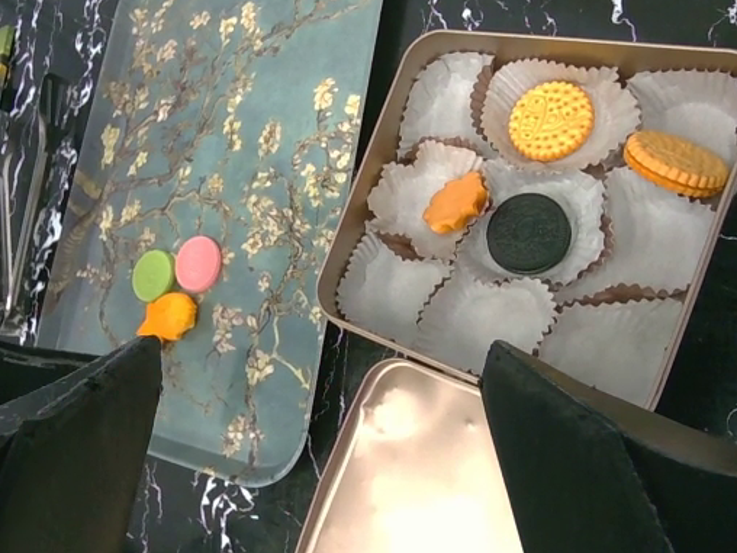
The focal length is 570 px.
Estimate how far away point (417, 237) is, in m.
0.342
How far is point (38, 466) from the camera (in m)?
0.087
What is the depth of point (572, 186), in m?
0.313
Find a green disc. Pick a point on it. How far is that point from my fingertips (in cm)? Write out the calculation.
Where the fingertips would meet: at (315, 354), depth ≈ 14.9 cm
Green disc: at (153, 273), depth ≈ 46.9 cm
Forward = object depth - fingertip depth = 46.9 - 14.9 = 32.0 cm
Right of the fingertips ≈ -13.8 cm
Down from the fingertips ≈ -2.5 cm
Straight-line distance = √(forward² + right² + down²) = √(32.0² + (-13.8)² + (-2.5)²) = 34.9 cm
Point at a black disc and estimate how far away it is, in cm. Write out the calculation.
Position in the image: (527, 230)
Edge pixels: (486, 233), (570, 233)
Span in the image = 570 - 486 = 84 px
Physical span ≈ 4.6 cm
Distance = focal length × physical span / span in the image = 570 × 4.6 / 84 = 31.2 cm
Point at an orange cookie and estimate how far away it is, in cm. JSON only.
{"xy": [553, 115], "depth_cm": 32.8}
